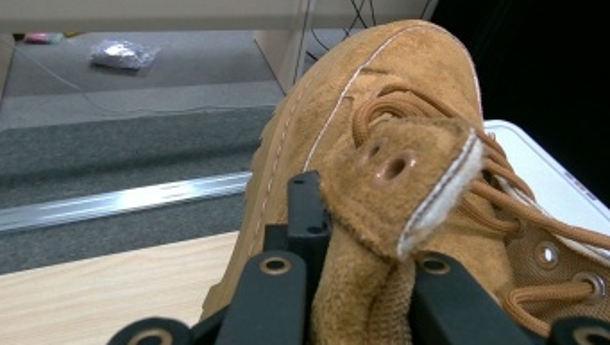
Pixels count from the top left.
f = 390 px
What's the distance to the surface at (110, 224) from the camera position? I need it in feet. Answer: 3.9
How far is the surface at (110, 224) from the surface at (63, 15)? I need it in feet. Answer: 2.3
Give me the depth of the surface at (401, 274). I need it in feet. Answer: 0.2
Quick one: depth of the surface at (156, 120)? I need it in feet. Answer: 5.0
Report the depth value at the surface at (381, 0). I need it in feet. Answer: 5.1
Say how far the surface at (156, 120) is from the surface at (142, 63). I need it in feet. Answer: 1.3
